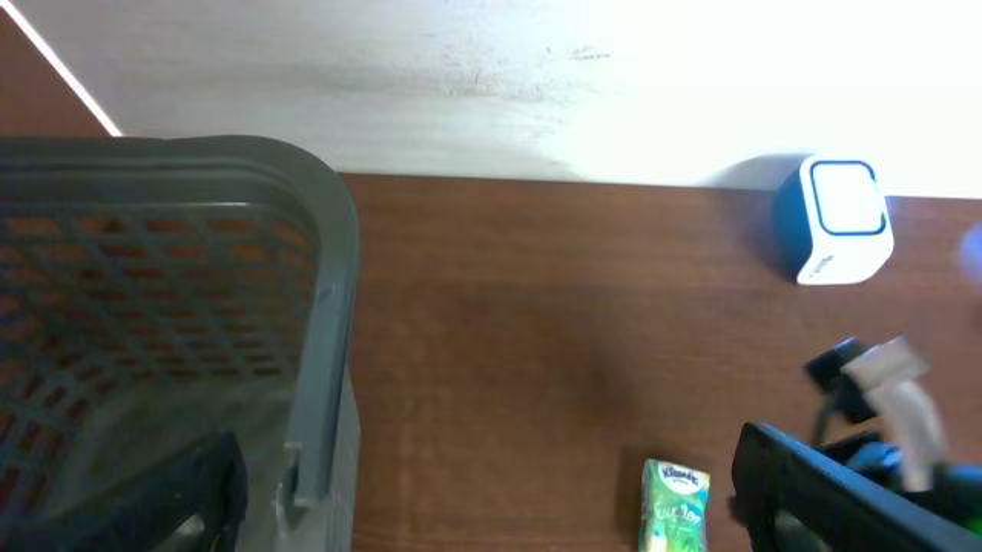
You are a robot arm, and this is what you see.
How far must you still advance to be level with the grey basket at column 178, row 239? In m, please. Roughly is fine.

0.19

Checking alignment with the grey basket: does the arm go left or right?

left

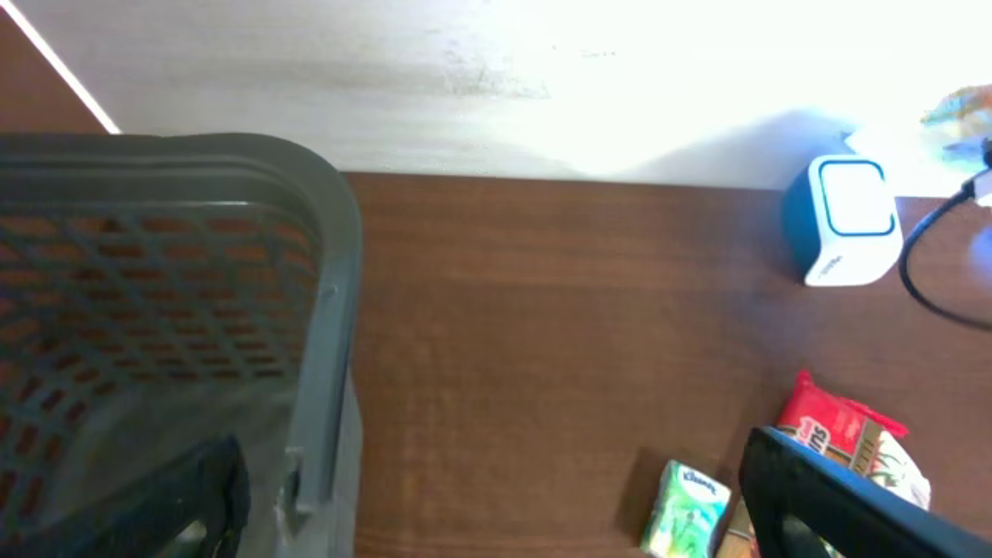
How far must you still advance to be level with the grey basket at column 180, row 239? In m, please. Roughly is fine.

0.19

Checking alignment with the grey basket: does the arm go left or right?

left

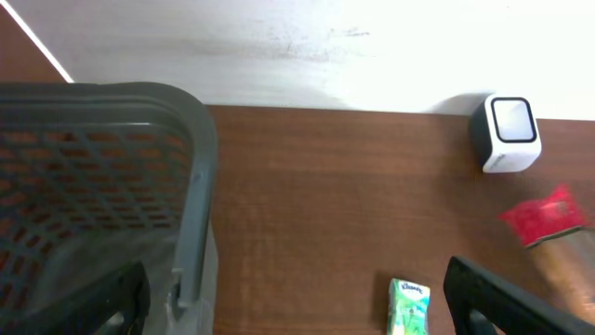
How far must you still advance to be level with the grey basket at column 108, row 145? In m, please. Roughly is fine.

0.19

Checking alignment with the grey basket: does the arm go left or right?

left

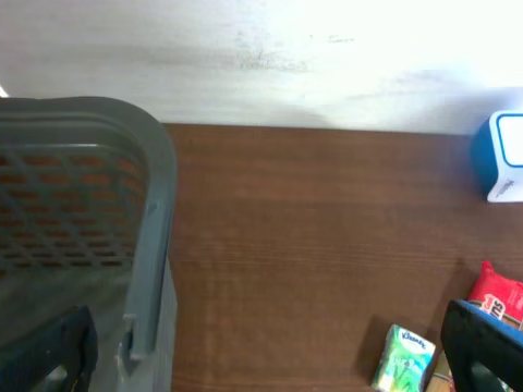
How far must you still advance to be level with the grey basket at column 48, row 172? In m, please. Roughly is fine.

0.19

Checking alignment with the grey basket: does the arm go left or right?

left

